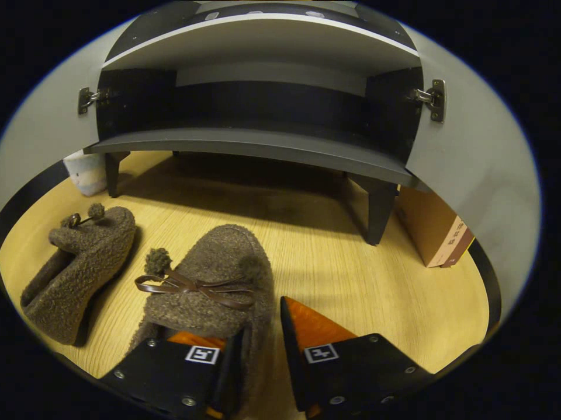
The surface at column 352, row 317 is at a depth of 0.155 m.
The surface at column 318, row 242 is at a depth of 0.249 m.
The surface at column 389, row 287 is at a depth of 0.189 m.
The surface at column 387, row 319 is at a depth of 0.150 m.
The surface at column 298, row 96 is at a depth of 0.351 m.
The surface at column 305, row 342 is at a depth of 0.075 m.
